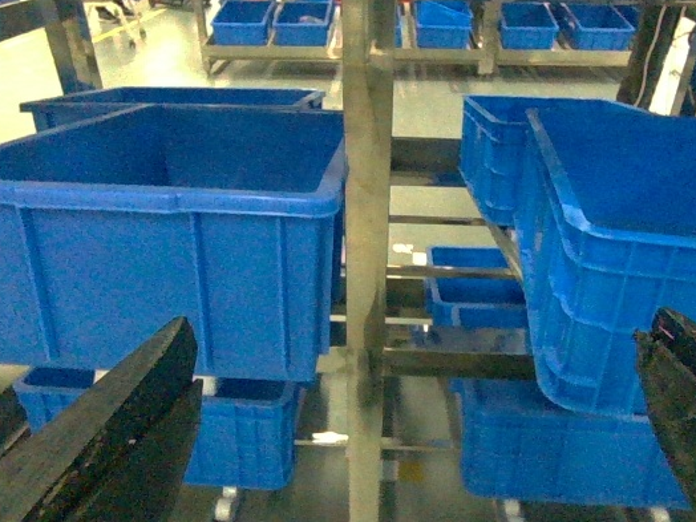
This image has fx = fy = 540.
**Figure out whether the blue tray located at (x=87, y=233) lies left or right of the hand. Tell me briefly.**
My answer: left.

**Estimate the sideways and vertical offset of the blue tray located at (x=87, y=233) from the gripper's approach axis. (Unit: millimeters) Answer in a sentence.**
Go 232 mm to the left and 155 mm down.

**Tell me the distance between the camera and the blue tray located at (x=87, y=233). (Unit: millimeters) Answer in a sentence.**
It's roughly 418 mm from the lens.

